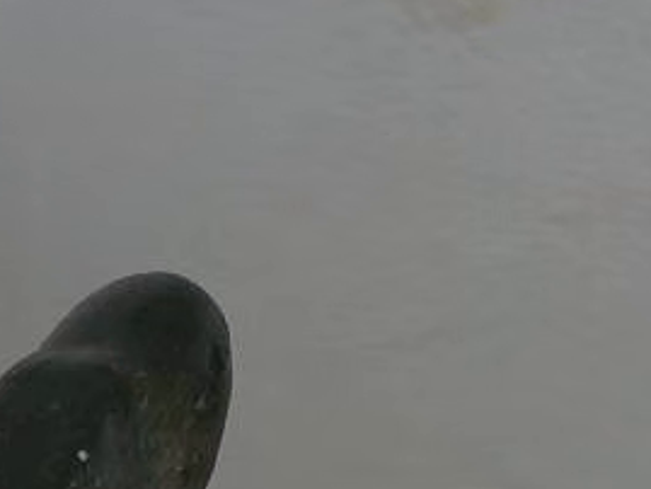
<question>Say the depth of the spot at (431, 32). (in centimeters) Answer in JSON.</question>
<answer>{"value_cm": 39.2}</answer>
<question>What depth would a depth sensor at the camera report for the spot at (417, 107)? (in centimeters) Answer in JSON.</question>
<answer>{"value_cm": 40.9}</answer>
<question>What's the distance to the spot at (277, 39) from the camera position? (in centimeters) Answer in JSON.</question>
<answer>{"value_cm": 41.0}</answer>
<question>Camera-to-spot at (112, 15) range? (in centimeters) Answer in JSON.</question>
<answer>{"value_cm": 42.3}</answer>
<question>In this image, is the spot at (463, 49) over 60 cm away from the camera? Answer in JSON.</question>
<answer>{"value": false}</answer>
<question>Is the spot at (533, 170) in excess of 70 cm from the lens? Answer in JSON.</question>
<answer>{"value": false}</answer>
